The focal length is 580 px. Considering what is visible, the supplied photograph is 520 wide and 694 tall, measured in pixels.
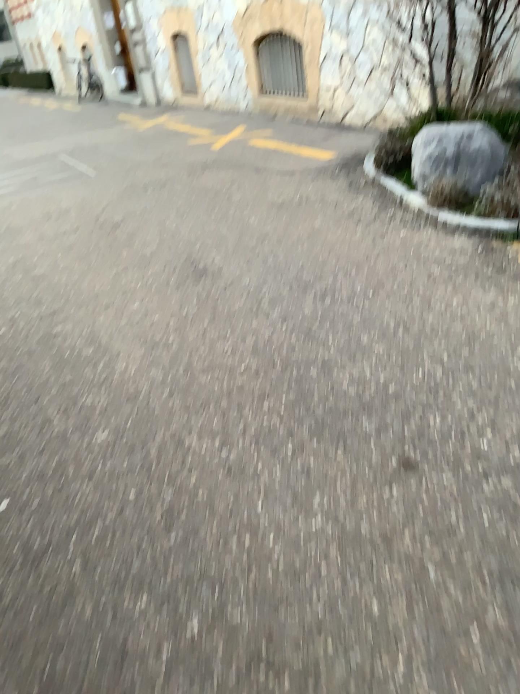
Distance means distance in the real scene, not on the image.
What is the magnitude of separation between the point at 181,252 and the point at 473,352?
2.21 m

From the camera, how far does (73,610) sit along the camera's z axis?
1572mm

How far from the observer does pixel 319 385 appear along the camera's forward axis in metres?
2.26

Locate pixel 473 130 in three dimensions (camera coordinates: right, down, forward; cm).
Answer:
(137, -133, 367)

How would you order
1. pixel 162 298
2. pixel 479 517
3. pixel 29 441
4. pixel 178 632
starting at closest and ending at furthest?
1. pixel 178 632
2. pixel 479 517
3. pixel 29 441
4. pixel 162 298

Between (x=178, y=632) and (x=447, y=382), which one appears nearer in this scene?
(x=178, y=632)

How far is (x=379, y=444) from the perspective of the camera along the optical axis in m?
1.91

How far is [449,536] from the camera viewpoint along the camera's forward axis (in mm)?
1544

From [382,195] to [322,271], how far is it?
4.19 ft

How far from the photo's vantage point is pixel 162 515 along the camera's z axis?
181 cm

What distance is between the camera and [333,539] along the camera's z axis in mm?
1607

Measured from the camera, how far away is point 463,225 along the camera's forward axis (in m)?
3.30

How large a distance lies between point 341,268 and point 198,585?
2.01 m

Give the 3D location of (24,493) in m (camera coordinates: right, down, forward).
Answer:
(-0.82, 0.54, 2.03)

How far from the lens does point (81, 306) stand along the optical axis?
3.36 meters

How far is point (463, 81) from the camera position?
13.7 ft

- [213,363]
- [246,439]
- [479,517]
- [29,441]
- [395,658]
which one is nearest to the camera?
[395,658]

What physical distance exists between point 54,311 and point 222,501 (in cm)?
201

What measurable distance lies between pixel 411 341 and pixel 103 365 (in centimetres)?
140

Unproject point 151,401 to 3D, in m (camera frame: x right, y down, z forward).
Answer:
(-0.44, 0.25, 2.38)

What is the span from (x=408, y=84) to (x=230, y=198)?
5.23 ft

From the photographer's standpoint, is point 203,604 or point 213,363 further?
point 213,363
